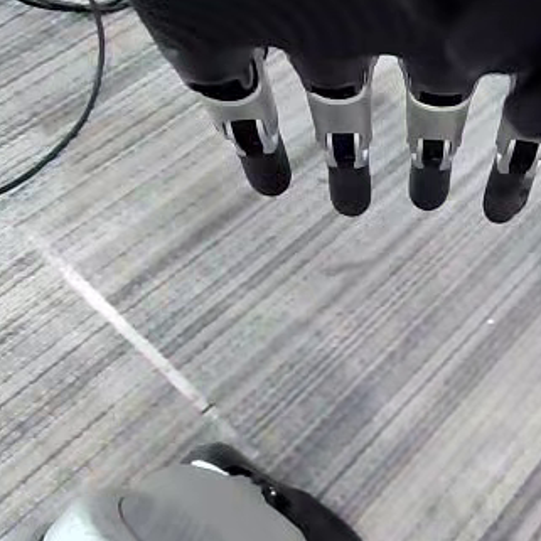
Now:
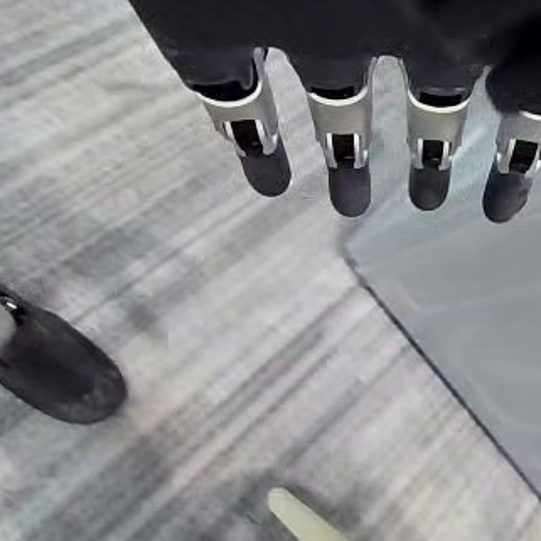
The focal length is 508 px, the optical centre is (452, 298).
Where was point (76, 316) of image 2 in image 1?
[321, 490]
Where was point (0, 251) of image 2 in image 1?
[257, 437]
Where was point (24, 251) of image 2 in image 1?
[275, 434]
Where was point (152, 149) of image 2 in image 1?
[367, 315]
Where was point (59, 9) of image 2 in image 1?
[283, 213]
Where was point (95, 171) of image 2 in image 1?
[324, 347]
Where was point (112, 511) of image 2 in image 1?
out of view
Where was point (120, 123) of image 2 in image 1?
[339, 299]
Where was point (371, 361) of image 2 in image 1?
out of view
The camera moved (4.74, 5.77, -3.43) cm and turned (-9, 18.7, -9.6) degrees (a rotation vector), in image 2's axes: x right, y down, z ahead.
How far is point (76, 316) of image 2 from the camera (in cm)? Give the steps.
In image 1: (321, 490)
Lens distortion: small
With the camera's turn undone = (321, 490) rotated by (9, -18.7, 9.6) degrees = (103, 384)
Parallax in y = 384 - 316 = 68 px
Pixels from centre = 384 - 298 = 86 px
Depth = (focal length × move down - pixels from centre × move ahead) / parallax = (508 × 5.77 - 86 × (-3.43)) / 68 = (2931.16 - (-294.98)) / 68 = 3226.14 / 68 = 47.4 cm
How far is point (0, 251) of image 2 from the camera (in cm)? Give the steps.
In image 1: (257, 437)
Lens distortion: small
With the camera's turn undone = (257, 437) rotated by (9, -18.7, 9.6) degrees = (21, 318)
Parallax in y = 318 - 251 = 67 px
Pixels from centre = 318 - 298 = 20 px
Depth = (focal length × move down - pixels from centre × move ahead) / parallax = (508 × 5.77 - 20 × (-3.43)) / 67 = (2931.16 - (-68.6)) / 67 = 2999.76 / 67 = 44.8 cm
